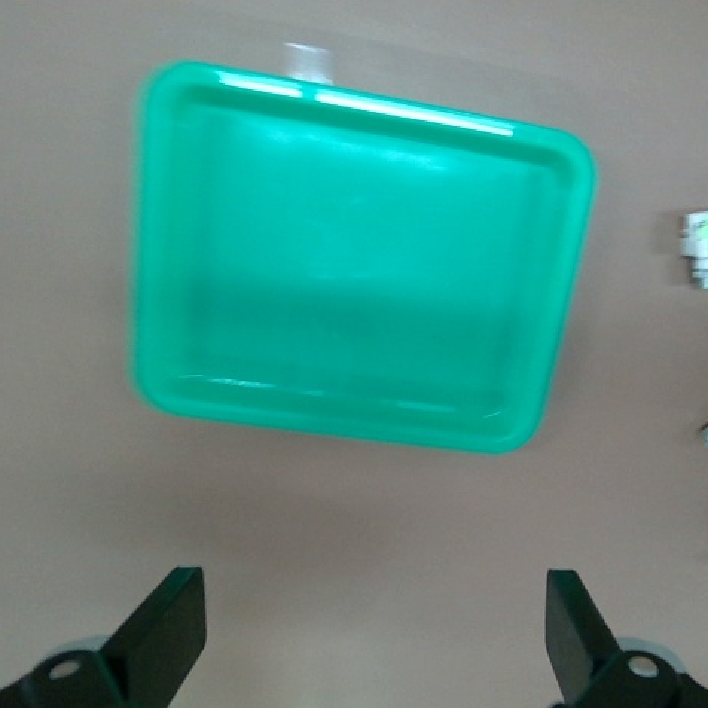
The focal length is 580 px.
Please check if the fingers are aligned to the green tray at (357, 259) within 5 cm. No.
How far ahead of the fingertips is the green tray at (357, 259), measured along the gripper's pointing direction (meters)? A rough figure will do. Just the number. 0.32
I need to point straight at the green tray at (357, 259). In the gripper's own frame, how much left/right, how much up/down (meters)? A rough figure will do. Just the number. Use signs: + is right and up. -0.04, 0.12
